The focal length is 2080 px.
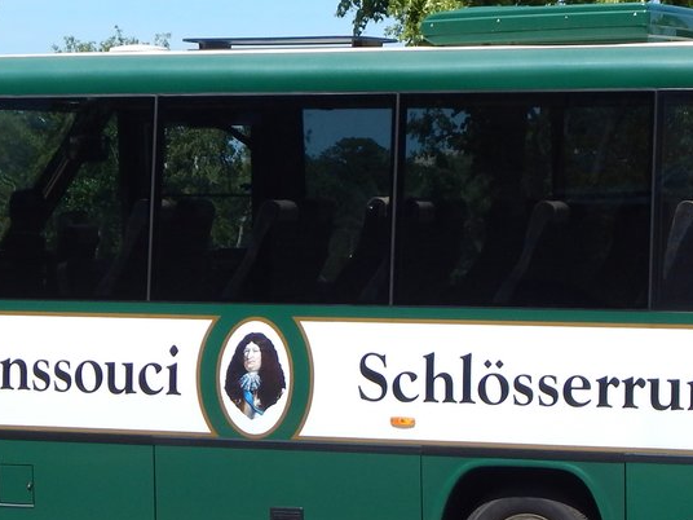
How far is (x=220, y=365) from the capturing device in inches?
412

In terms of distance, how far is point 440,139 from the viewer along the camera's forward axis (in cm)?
1011

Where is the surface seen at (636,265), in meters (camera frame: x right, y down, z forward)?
(1.35, 0.03, 9.65)

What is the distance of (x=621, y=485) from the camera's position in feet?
31.7

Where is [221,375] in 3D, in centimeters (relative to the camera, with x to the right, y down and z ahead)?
(-63, 58, 1046)

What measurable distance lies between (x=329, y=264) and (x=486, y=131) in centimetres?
102

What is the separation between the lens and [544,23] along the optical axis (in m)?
10.3

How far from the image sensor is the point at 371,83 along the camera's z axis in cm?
1024

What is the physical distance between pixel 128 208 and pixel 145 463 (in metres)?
1.30

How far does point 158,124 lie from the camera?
35.0ft

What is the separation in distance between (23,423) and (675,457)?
347 cm

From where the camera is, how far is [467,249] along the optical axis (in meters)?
9.99

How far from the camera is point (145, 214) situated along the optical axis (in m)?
10.6

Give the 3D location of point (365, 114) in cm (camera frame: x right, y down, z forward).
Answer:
(9, -72, 1024)

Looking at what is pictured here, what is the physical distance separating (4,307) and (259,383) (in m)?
1.52

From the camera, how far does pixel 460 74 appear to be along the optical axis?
1010cm

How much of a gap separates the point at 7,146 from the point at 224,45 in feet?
4.15

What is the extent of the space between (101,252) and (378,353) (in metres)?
1.61
